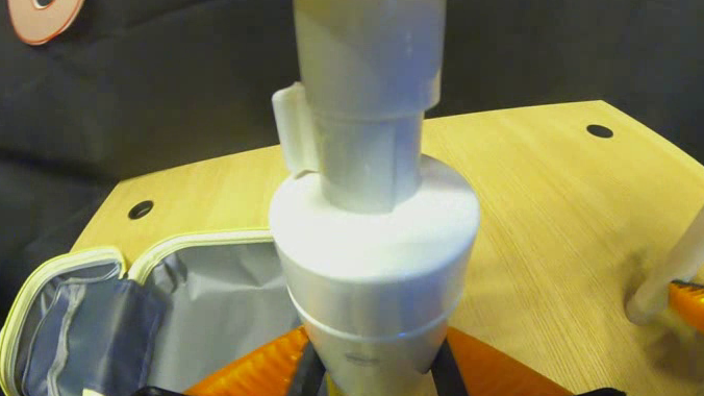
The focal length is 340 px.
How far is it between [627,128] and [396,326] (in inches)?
26.69

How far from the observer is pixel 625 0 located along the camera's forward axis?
361 millimetres

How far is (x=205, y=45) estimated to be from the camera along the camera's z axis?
1.399 feet

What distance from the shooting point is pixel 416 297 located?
7.3 cm

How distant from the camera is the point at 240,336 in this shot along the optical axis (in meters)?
0.291

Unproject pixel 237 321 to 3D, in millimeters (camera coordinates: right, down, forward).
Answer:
(-118, 142, 304)

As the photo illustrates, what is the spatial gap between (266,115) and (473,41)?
1.230ft

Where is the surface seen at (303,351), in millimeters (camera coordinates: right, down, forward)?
(-21, 70, 120)

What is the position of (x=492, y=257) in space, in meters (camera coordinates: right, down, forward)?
(0.148, 0.073, 0.327)

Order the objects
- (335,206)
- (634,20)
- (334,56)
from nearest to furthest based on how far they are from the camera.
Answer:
1. (334,56)
2. (335,206)
3. (634,20)

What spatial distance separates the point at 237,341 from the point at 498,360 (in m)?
0.264

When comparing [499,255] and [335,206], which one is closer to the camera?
[335,206]

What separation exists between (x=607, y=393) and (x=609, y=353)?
22.9 cm

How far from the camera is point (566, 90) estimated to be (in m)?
0.537

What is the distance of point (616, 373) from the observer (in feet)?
0.592

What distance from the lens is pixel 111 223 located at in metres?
0.518

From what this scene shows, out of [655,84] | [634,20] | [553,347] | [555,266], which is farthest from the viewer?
[655,84]

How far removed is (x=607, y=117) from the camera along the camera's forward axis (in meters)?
0.511

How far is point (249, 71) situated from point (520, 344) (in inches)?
21.27

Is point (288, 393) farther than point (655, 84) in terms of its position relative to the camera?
No

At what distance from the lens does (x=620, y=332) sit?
212 millimetres

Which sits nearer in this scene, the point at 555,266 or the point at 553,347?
the point at 553,347

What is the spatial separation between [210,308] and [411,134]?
33.4 cm
